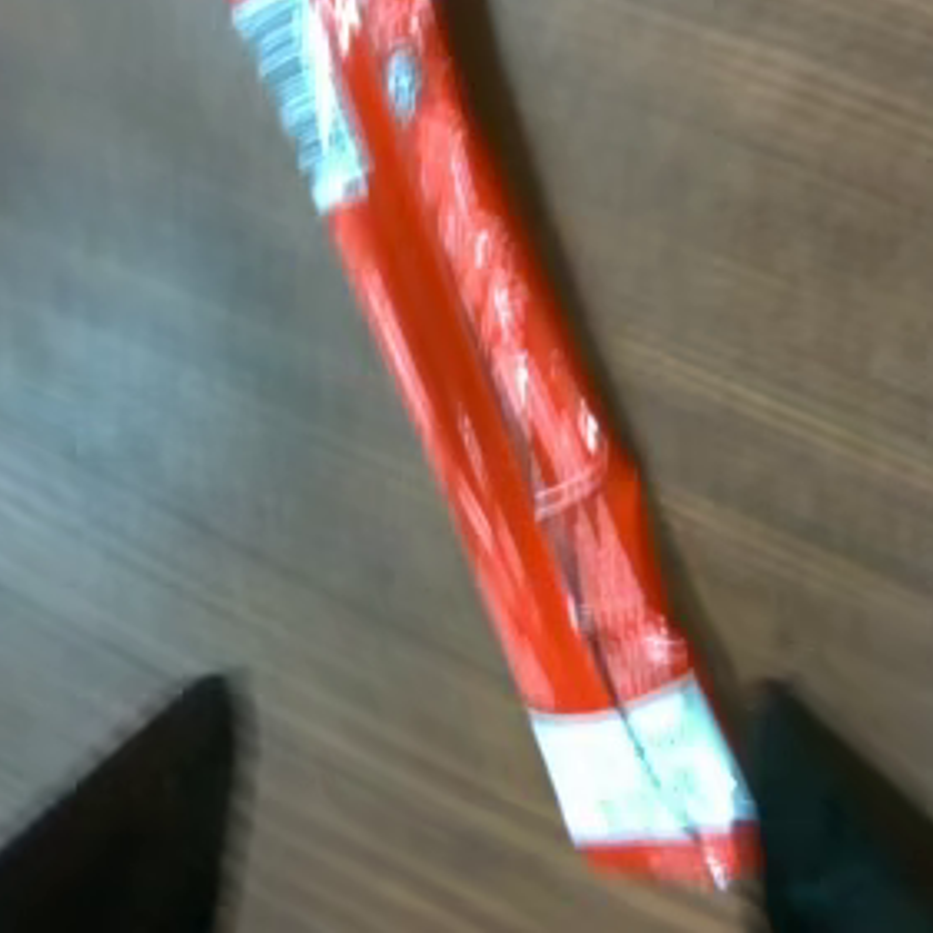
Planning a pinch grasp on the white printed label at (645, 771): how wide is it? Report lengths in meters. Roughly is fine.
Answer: I'd put it at 0.03 meters.
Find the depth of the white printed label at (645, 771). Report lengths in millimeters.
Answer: Its depth is about 160 millimeters.
